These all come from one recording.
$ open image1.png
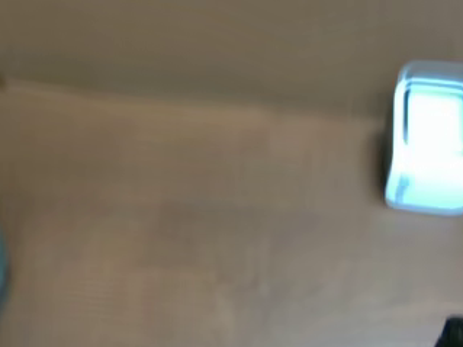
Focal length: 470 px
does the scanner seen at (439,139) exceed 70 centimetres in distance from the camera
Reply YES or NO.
NO

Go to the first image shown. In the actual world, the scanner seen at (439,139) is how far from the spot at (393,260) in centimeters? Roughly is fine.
13

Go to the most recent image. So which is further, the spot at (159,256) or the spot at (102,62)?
spot at (102,62)

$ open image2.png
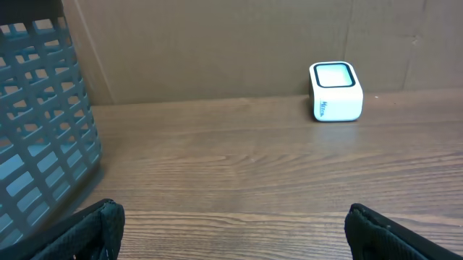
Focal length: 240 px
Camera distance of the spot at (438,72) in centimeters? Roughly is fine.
54

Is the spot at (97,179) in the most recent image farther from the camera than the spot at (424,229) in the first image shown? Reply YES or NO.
NO

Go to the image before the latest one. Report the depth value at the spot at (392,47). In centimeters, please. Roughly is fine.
56

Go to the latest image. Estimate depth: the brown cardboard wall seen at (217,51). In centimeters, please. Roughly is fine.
58

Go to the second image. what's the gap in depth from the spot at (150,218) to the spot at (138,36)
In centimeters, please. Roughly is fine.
28

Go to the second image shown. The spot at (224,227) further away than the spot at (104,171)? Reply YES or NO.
NO

